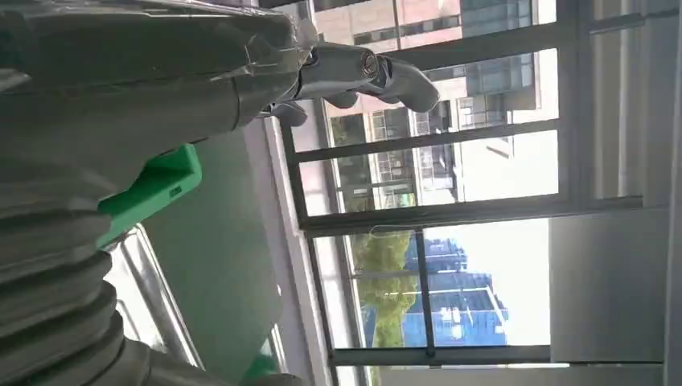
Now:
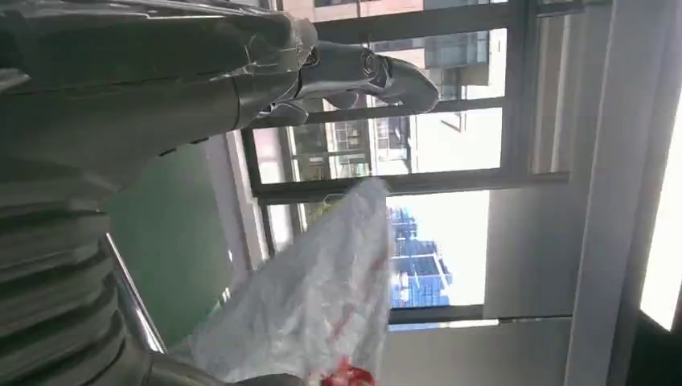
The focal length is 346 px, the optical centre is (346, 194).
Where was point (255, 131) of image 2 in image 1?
[301, 165]
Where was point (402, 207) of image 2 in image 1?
[450, 237]
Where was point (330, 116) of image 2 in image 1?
[373, 146]
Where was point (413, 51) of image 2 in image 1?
[455, 80]
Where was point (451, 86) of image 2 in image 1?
[496, 112]
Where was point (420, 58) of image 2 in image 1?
[462, 86]
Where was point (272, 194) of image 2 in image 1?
[317, 225]
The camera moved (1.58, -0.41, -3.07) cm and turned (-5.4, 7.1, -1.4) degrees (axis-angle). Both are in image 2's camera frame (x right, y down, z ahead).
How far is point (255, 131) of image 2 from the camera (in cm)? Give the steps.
Match in image 1: (301, 165)
Lens distortion: small
With the camera's turn undone = (301, 165) rotated by (5.4, -7.1, 1.4) degrees = (257, 129)
Shift in x = 257 − 255 = 2 px, too small to triangulate
Depth ≈ 222.6 cm
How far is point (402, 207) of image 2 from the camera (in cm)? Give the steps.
Match in image 1: (450, 237)
Lens distortion: small
With the camera's turn undone = (450, 237) rotated by (5.4, -7.1, 1.4) degrees = (403, 205)
Shift in y = 205 − 207 = -2 px, too small to triangulate
Depth ≈ 219.6 cm
